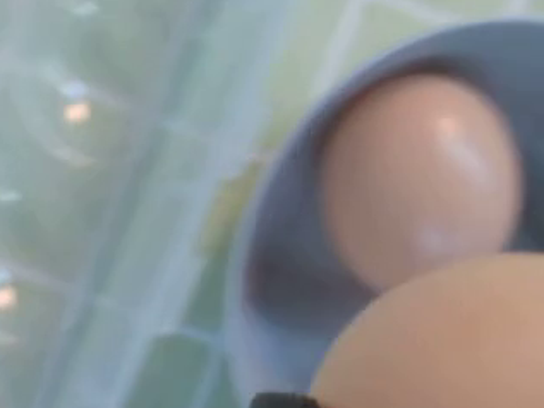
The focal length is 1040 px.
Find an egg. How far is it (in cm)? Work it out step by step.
Position in the image: (421, 168)
Edge pixels: (321, 207), (513, 142)
Span in pixels = √((513 − 321)² + (207 − 142)²) = 203 px
True span ≈ 4.5 cm
Distance from the camera = focal length × true span / span in pixels = 1040 × 4.5 / 203 = 23.1 cm
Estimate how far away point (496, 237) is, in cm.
23.8
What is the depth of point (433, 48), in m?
0.225
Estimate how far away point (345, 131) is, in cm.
24.1
